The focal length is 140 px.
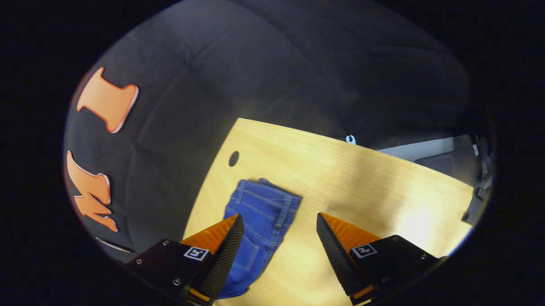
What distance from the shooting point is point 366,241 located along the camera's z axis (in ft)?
0.195

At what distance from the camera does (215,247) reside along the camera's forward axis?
2.74 inches

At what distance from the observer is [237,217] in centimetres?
13.4

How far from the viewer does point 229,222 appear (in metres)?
0.118

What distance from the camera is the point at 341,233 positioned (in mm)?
84

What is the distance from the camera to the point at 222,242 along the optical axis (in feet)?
0.260

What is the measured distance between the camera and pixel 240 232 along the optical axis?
0.402 feet

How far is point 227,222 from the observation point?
0.388 feet

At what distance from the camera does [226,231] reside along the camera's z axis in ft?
0.324
